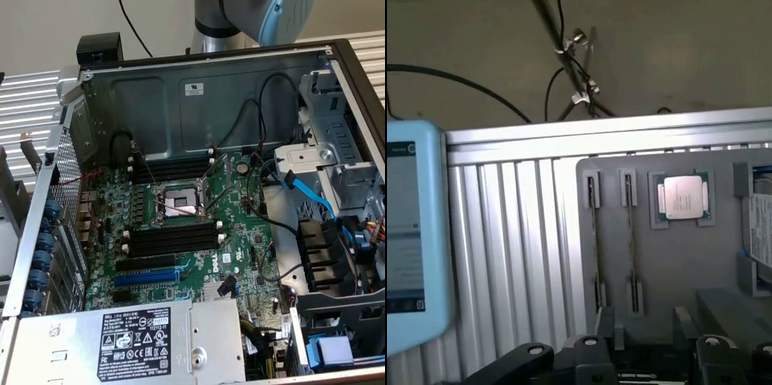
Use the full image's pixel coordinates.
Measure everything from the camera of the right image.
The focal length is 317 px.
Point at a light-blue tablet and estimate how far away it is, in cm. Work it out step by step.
Position in the image: (398, 233)
Edge pixels: (408, 120), (408, 348)
Apparent span = 348 − 120 = 228 px
Real span ≈ 21.8 cm
Depth = focal length × real span / apparent span = 317 × 21.8 / 228 = 30.3 cm
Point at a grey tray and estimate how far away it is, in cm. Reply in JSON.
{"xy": [683, 265], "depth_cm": 32.8}
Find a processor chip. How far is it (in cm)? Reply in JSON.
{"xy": [683, 196], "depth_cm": 31.1}
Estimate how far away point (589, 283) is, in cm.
32.6
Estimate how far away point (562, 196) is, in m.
0.336
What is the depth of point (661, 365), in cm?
26.7
